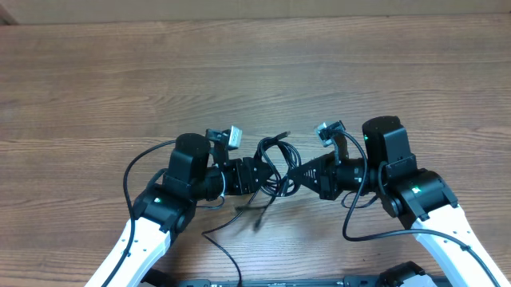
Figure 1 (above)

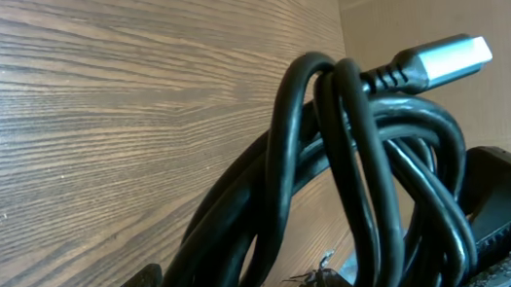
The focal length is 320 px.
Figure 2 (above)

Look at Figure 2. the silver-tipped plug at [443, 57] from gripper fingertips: 9.5 cm.
